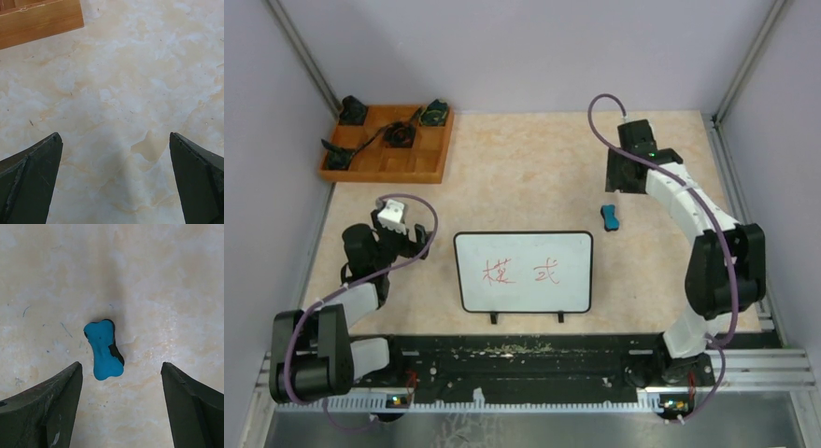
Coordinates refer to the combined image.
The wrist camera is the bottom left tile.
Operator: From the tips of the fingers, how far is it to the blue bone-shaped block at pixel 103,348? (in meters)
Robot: About 0.099 metres from the blue bone-shaped block at pixel 103,348.
